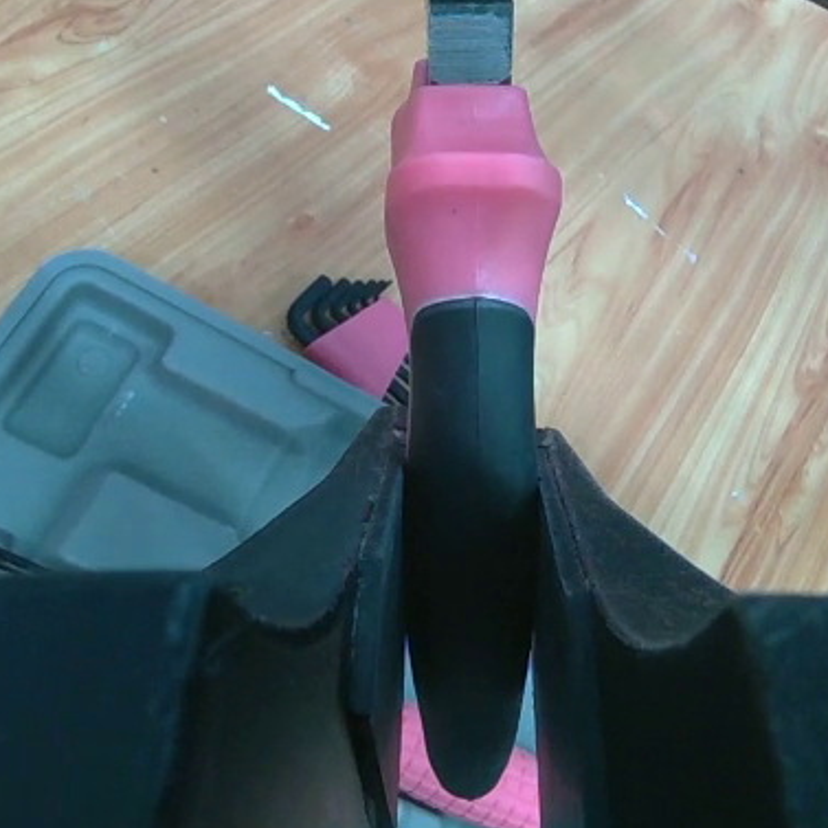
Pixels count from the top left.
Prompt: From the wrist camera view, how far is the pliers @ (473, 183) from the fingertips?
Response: Approximately 0.061m.

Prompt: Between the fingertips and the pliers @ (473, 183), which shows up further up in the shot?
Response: The pliers @ (473, 183).

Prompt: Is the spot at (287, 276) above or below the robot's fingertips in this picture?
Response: Above.

